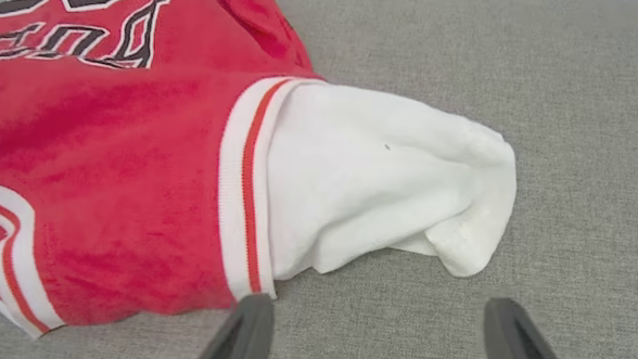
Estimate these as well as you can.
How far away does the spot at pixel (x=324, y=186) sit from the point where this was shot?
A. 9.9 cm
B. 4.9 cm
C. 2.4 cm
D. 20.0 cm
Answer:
D. 20.0 cm
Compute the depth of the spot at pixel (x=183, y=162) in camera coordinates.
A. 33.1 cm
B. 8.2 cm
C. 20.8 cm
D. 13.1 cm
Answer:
C. 20.8 cm
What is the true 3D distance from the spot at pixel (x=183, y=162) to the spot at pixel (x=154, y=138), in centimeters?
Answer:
1.8 cm.
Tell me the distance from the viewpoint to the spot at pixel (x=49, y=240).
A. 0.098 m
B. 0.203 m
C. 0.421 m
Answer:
B. 0.203 m
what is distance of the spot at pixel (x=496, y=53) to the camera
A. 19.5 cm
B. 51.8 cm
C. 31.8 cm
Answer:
C. 31.8 cm
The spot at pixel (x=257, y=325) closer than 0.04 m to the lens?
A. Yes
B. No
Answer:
B. No
